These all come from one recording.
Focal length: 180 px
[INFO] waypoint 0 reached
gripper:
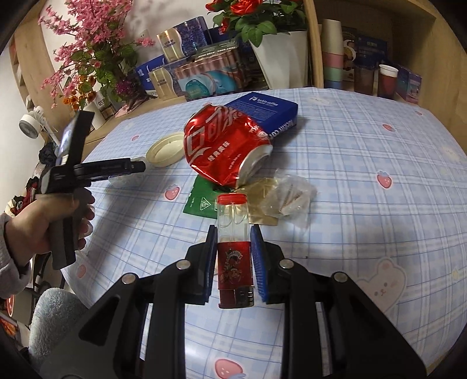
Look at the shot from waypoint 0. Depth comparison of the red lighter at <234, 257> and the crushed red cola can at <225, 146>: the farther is the crushed red cola can.
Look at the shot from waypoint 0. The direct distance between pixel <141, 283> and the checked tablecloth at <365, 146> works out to 12.4 inches.
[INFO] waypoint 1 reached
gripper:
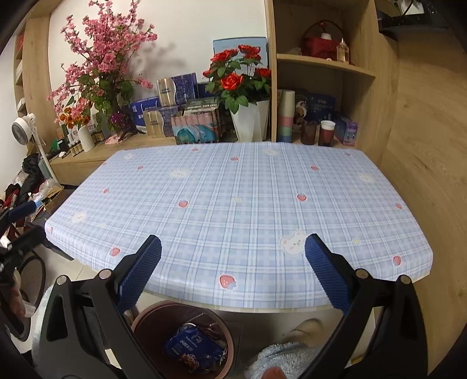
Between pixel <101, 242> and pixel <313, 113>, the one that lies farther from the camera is pixel <313, 113>.
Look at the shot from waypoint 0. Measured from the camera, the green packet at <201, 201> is 8.1 inches away.
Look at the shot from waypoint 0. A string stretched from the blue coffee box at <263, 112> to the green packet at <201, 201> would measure 6.7 inches.
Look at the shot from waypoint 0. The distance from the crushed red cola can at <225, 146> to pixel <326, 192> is 5.3 inches.
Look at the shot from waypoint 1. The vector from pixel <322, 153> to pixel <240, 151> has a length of 12.2 inches.
